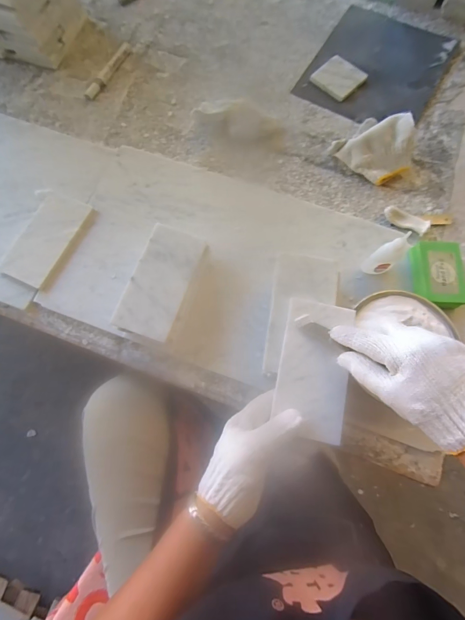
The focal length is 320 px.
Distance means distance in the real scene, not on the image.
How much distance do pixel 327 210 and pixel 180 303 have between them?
0.28m

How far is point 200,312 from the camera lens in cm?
46.9

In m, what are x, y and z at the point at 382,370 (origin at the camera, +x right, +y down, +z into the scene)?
(0.138, 0.056, 0.296)

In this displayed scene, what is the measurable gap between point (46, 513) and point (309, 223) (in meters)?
1.35

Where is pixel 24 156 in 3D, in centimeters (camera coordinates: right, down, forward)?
(-35.1, -25.9, 54.1)

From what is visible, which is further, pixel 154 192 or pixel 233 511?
pixel 154 192

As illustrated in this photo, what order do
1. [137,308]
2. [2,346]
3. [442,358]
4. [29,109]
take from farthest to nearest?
[2,346] → [29,109] → [137,308] → [442,358]

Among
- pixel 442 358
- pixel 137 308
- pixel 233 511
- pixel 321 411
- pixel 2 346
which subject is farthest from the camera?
pixel 2 346

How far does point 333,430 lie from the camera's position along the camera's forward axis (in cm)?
33.6

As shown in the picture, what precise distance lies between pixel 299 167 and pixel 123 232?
312mm

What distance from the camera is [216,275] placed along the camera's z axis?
1.591 ft

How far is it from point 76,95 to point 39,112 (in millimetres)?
73

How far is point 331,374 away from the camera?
35.1cm

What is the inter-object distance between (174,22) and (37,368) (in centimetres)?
126.9

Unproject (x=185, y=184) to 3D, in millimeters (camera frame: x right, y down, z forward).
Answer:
(-77, -207, 527)

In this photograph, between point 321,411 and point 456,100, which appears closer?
point 321,411

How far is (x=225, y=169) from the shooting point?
0.56 meters

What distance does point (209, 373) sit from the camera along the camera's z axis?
455 millimetres

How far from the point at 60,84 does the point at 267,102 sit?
1.269 ft

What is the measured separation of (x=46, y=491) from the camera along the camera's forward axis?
3.892ft

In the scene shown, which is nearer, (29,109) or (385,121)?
(385,121)

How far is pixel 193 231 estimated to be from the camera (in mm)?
503

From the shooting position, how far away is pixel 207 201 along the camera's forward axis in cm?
52.2
